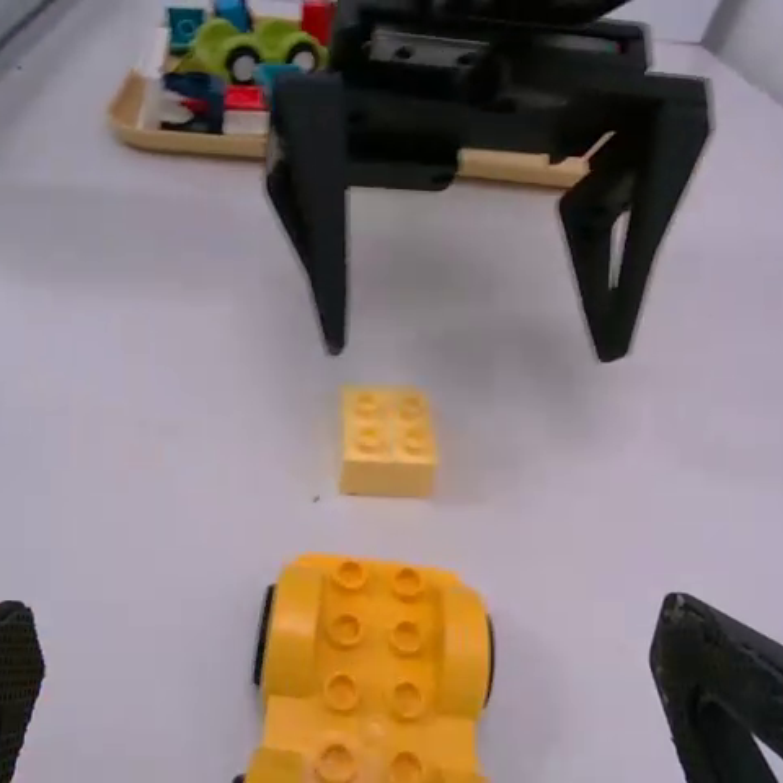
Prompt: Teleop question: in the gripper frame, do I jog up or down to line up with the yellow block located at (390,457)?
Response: down

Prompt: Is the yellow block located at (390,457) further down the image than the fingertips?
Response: no

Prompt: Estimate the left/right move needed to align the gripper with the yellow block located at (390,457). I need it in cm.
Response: 1.6 centimeters to the right

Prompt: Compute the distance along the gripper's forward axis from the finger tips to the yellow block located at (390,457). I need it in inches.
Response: 4.5 inches

